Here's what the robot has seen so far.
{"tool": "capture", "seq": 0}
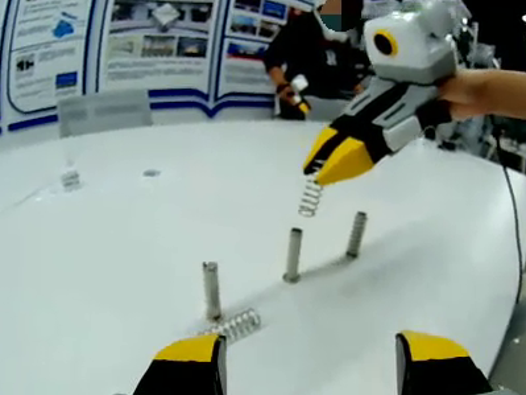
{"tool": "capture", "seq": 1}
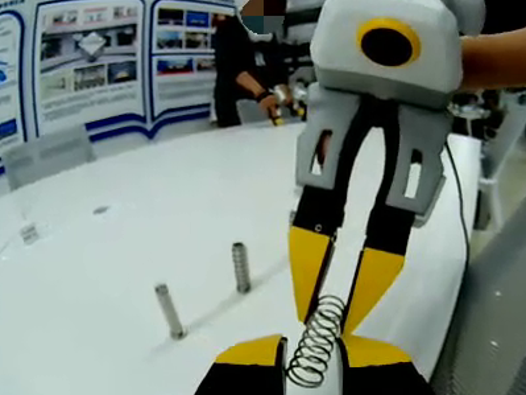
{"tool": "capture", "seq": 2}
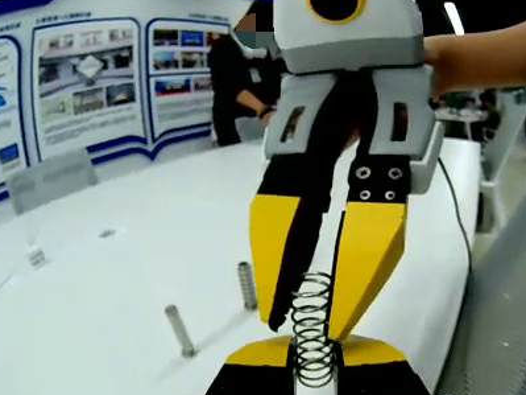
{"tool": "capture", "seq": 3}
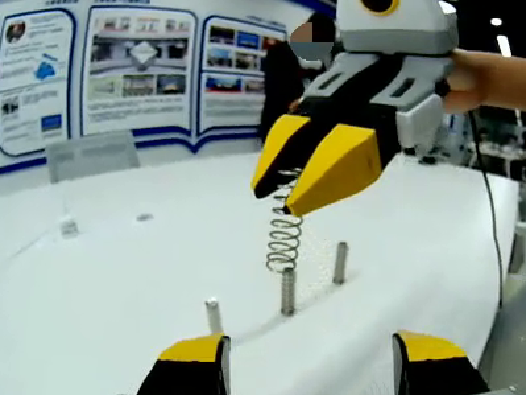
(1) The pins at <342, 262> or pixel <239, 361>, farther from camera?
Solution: pins at <342, 262>
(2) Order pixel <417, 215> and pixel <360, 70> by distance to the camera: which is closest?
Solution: pixel <360, 70>
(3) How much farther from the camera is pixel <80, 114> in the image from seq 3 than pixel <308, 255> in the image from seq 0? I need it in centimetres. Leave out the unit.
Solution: 138.5
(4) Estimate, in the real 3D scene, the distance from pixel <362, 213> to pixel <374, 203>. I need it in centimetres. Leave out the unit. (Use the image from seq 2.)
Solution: 0.6
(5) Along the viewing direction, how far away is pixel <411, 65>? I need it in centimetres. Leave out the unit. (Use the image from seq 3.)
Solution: 13.6
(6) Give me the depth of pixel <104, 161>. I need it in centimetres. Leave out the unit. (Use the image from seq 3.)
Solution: 103.8
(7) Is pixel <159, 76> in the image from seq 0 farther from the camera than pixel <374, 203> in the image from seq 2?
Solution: yes
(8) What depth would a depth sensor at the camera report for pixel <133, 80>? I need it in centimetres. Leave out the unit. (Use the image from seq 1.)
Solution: 196.2
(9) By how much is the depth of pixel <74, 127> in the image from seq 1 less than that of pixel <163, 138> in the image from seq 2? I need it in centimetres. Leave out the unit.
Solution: 133.7
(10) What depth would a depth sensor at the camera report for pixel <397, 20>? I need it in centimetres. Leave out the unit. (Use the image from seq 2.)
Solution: 9.7
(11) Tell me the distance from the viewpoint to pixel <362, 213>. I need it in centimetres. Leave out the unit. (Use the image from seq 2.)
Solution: 8.6
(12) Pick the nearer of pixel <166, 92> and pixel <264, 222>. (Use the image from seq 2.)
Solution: pixel <264, 222>
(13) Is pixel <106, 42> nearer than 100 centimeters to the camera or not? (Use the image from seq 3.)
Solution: no
